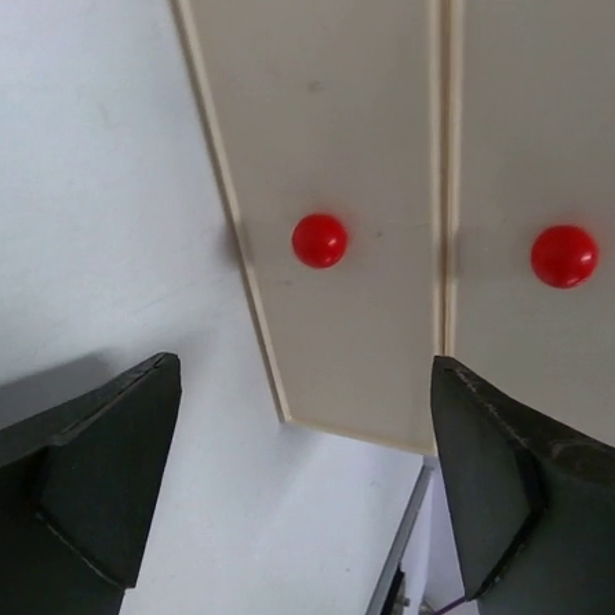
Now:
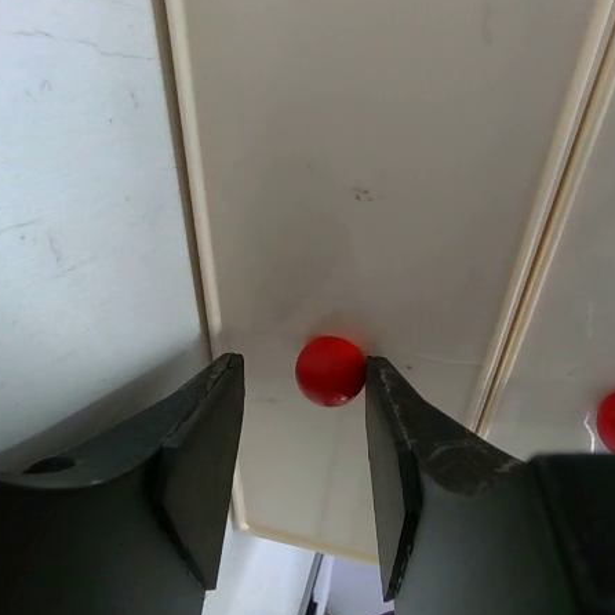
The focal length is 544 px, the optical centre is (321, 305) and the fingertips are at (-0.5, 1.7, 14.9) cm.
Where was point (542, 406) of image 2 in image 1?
[486, 255]
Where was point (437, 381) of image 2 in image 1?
[405, 244]
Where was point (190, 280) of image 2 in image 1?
[211, 181]
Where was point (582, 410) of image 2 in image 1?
[520, 255]
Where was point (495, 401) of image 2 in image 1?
[452, 257]
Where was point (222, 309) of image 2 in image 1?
[239, 203]
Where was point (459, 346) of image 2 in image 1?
[413, 208]
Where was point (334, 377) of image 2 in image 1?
[321, 244]
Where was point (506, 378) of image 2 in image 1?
[454, 233]
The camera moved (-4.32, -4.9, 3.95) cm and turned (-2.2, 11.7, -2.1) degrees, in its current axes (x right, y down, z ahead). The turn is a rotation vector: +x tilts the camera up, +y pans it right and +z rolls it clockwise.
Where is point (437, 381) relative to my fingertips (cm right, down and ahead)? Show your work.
Match in image 1: (405, 244)
Lens distortion: small
With the camera's turn undone = (405, 244) rotated by (2.2, -11.7, 2.1) degrees = (296, 225)
Shift in y = 225 − 381 = -156 px
Pixels from centre = 225 − 305 = -80 px
Depth = (focal length × move down − pixels from centre × move ahead) ÷ shift = (544 × (-4.9) − (-80) × 3.95) ÷ (-156) = (-2665.6 − (-316)) ÷ (-156) = -2349.6 ÷ (-156) = 15.1 cm
Right of the camera = (x − centre x) × depth ÷ focal length = (437 − 321) × 15.1 ÷ 544 = 3.2 cm
Down from the camera = (y − centre y) × depth ÷ focal length = (381 − 305) × 15.1 ÷ 544 = 2.1 cm
From the fingertips = (right, down, depth) − fingertips = (3.2, 2.1, 15.1) − (-0.5, 1.7, 14.9) = (3.7, 0.4, 0.2) cm
Between the fingers? maybe
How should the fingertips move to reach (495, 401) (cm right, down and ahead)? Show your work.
Match in image 1: (452, 257)
Lens distortion: small
With the camera's turn undone = (452, 257) rotated by (2.2, -11.7, 2.1) degrees = (341, 240)
Shift in y = 240 − 401 = -161 px
Pixels from centre = 240 − 305 = -65 px
Depth = (focal length × move down − pixels from centre × move ahead) ÷ shift = (544 × (-4.9) − (-65) × 3.95) ÷ (-161) = (-2665.6 − (-256.75)) ÷ (-161) = -2408.85 ÷ (-161) = 15.0 cm
Right of the camera = (x − centre x) × depth ÷ focal length = (495 − 321) × 15.0 ÷ 544 = 4.8 cm
Down from the camera = (y − centre y) × depth ÷ focal length = (401 − 305) × 15.0 ÷ 544 = 2.6 cm
From the fingertips = (right, down, depth) − fingertips = (4.8, 2.6, 15.0) − (-0.5, 1.7, 14.9) = (5.3, 0.9, 0.1) cm
Between the fingers? no
